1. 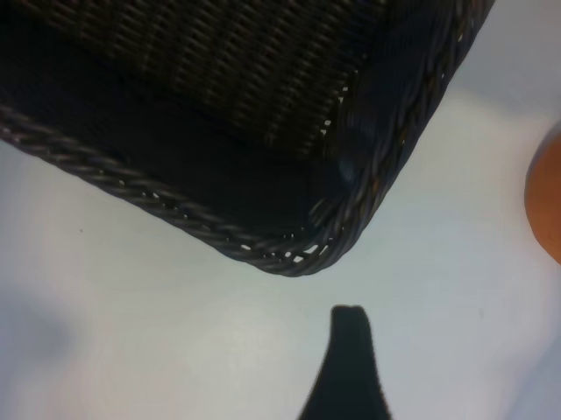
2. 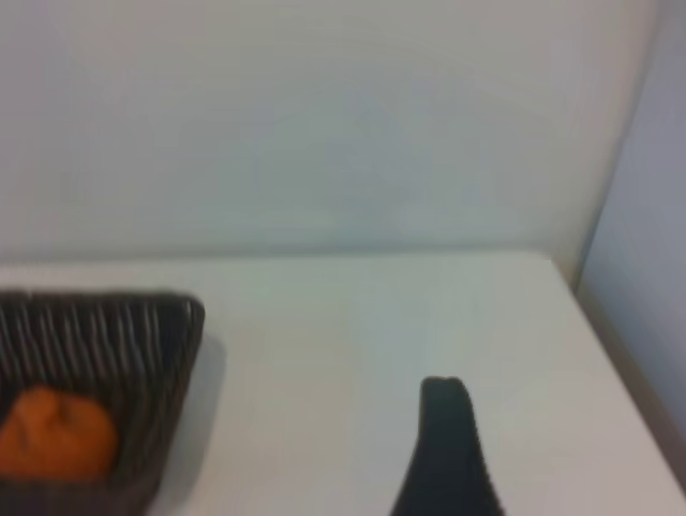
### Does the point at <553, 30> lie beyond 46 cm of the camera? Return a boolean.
true

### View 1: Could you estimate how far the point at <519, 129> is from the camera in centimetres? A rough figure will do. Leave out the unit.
29

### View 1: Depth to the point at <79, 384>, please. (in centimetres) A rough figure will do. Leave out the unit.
32

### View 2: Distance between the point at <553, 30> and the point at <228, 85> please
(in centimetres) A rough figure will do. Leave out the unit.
36

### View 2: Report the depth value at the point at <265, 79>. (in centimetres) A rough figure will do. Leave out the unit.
62

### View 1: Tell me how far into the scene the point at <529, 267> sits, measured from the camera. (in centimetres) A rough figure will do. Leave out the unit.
30

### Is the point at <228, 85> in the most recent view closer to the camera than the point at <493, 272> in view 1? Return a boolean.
false

